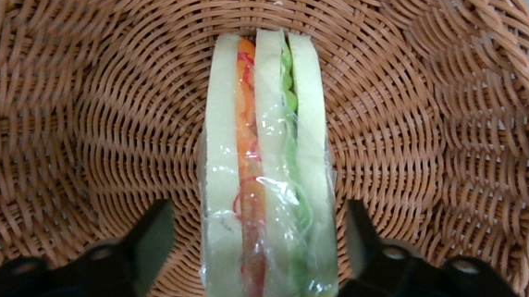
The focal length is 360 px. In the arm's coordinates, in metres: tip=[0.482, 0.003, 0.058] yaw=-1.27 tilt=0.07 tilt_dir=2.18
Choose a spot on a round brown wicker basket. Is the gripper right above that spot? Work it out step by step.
Round brown wicker basket: pixel (407, 55)
Going straight down, the gripper lands at: (261, 211)
Gap right in the image ≈ 0.073 m
Gap up in the image ≈ 0.066 m
Image right, in the arm's axes = (cos(yaw), sin(yaw)) = (cos(-1.27), sin(-1.27)) = (0.296, -0.955)
Image up, in the arm's axes = (-sin(yaw), cos(yaw)) = (0.955, 0.296)
Move = gap right × image right + gap up × image up = 0.073 × (0.296, -0.955) + 0.066 × (0.955, 0.296) = (0.085, -0.050) m
New position = tip + move = (0.482, 0.003) + (0.085, -0.050) = (0.567, -0.047) m
Distance to move = √(0.085² + (-0.050)²) = 0.099 m
Lined up (within 0.02 m)? 0.099 ≥ 0.02, so no
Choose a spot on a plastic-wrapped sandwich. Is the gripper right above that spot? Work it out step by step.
Plastic-wrapped sandwich: pixel (268, 175)
Going straight down, the gripper lands at: (261, 211)
Gap right in the image ≈ 0.006 m
Gap up in the image ≈ 0.027 m
Image right, in the arm's axes = (cos(yaw), sin(yaw)) = (cos(-1.27), sin(-1.27)) = (0.296, -0.955)
Image up, in the arm's axes = (-sin(yaw), cos(yaw)) = (0.955, 0.296)
Move = gap right × image right + gap up × image up = 0.006 × (0.296, -0.955) + 0.027 × (0.955, 0.296) = (0.028, 0.002) m
New position = tip + move = (0.482, 0.003) + (0.028, 0.002) = (0.510, 0.005) m
Distance to move = √(0.028² + 0.002²) = 0.028 m
Lined up (within 0.02 m)? 0.028 ≥ 0.02, so no
